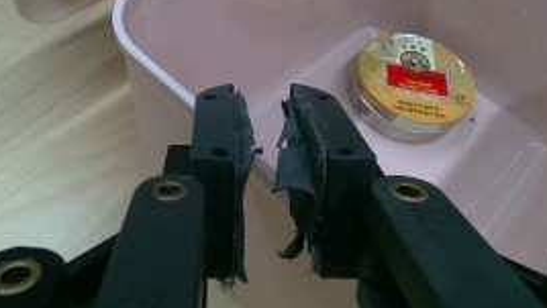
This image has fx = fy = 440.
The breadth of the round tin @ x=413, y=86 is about 6.7 centimetres.
